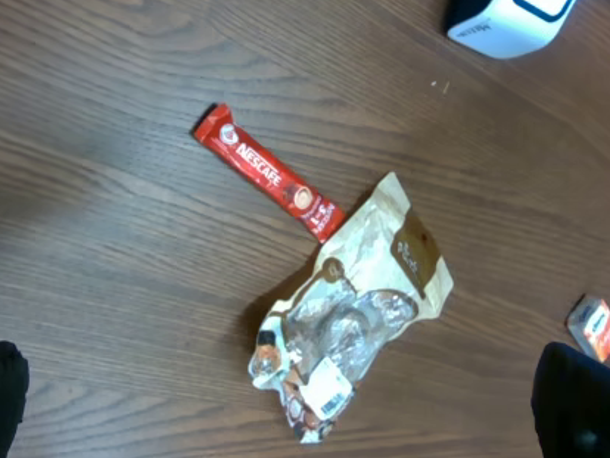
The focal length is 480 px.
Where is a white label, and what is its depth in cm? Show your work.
Position in the image: (327, 389)
Edges: (310, 406), (342, 374)
Size in the image = sqrt((342 - 310)^2 + (406 - 374)^2) = 45 px
Actual size ≈ 3.9 cm
Distance = focal length * actual size / size in the image = 480 * 3.9 / 45 = 41.6 cm
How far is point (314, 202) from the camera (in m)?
0.407
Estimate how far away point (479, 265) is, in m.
0.524
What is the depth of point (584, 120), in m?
0.571
